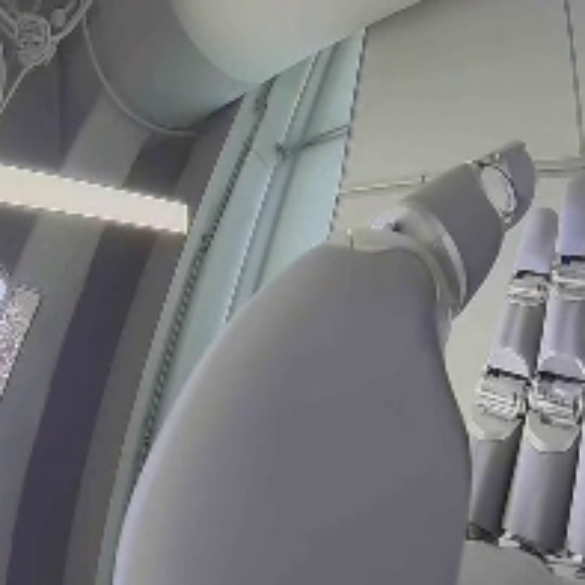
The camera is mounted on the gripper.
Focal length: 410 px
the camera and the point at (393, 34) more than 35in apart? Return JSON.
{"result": true}
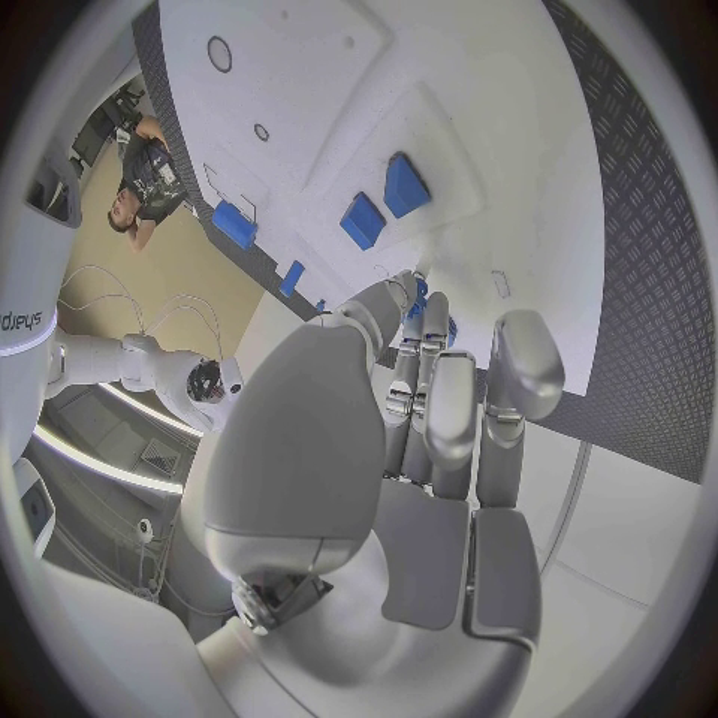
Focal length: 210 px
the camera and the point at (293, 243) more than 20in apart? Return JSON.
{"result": false}
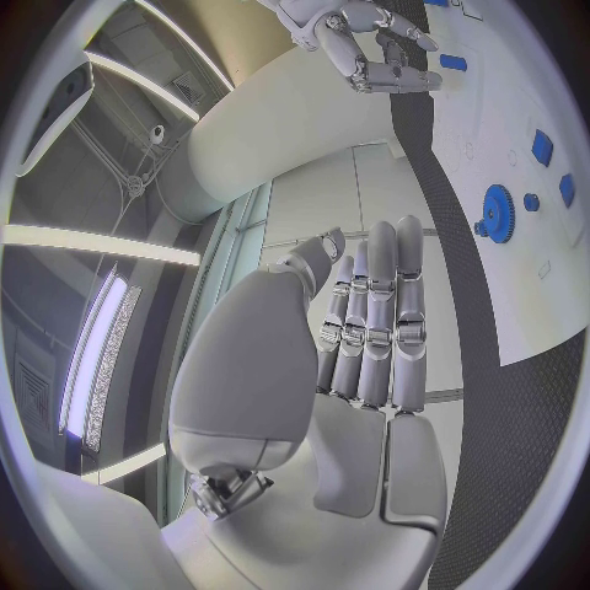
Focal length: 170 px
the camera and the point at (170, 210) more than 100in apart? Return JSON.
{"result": false}
